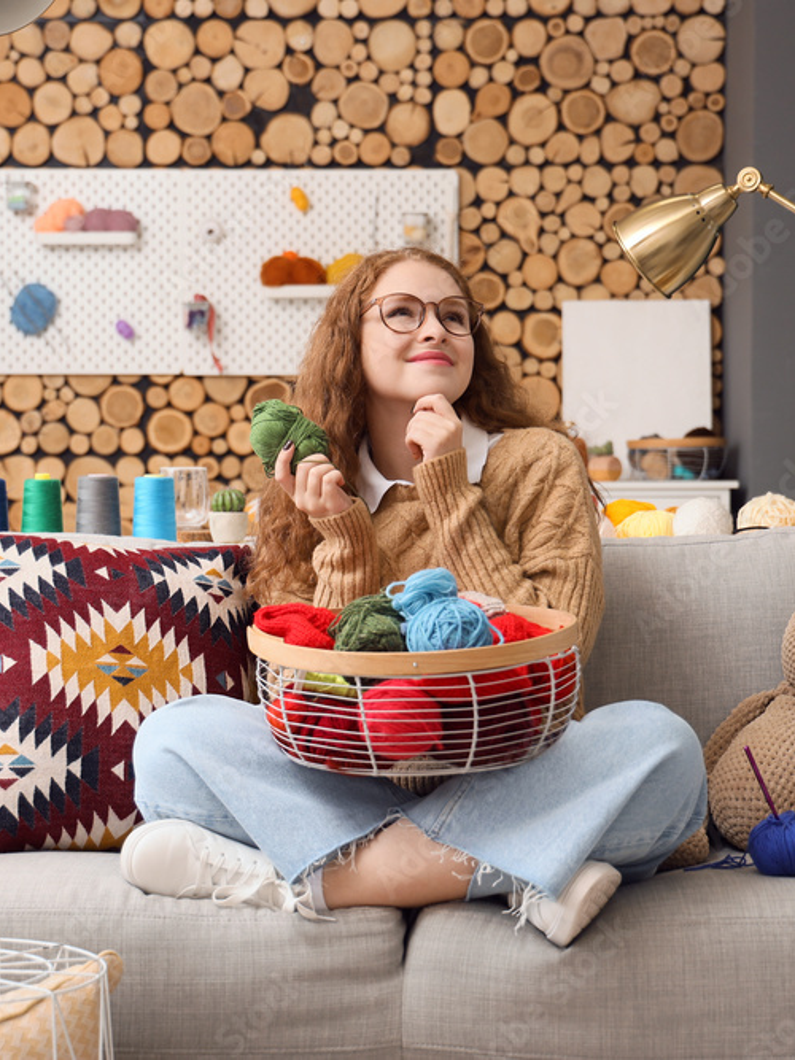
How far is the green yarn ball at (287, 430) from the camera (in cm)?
156.0
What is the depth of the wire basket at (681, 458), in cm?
381.6
